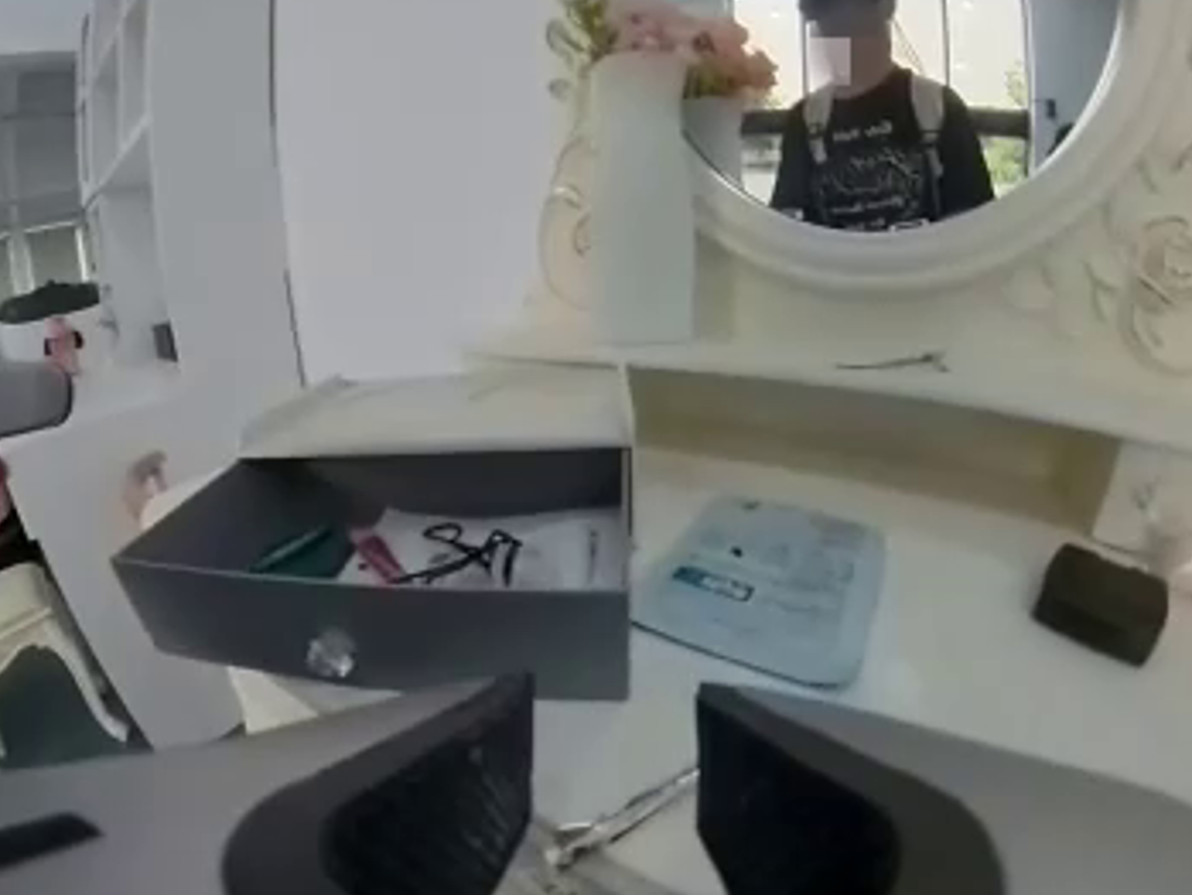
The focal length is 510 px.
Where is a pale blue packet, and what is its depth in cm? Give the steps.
Position in the image: (756, 585)
Opposite edges: (667, 551), (871, 619)
Size in the image = √((871 − 667)² + (619 − 551)²) = 215 px
True size ≈ 11.5 cm
Distance = focal length × true size ÷ size in the image = 510 × 11.5 ÷ 215 = 27.3 cm
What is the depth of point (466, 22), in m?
0.516
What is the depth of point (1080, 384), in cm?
30.6
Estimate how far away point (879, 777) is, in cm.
6.3
